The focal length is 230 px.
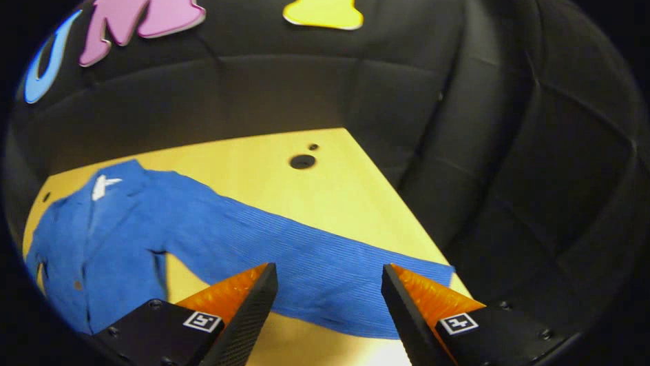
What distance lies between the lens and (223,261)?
0.23 meters

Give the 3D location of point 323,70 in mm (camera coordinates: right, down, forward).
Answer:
(-4, -274, 419)

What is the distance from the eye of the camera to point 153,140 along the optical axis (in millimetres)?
431

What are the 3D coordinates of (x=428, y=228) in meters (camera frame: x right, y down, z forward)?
(0.348, 0.175, 0.669)

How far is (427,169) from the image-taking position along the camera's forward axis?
0.62 metres

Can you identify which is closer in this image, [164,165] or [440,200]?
[164,165]

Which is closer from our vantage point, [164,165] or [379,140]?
[164,165]

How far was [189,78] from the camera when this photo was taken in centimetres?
34.9

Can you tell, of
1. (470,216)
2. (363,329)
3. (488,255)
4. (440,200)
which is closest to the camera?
(363,329)

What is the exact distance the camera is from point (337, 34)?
1.154 feet

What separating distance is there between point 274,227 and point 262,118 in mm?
323

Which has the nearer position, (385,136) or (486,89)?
(486,89)

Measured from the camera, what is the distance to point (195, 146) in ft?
1.56

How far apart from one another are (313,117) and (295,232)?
0.35 meters

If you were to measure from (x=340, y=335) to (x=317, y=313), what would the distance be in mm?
37

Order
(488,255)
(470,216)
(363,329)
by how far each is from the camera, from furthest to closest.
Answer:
(470,216) > (488,255) > (363,329)

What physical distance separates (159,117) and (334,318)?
1.846 ft

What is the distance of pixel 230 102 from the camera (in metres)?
0.43

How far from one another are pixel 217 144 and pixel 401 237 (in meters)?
0.46

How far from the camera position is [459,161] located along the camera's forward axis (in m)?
0.52

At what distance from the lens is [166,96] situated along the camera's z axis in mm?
359

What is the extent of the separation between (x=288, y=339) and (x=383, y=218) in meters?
0.23

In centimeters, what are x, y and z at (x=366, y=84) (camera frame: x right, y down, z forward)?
(9.8, -26.4, 46.8)
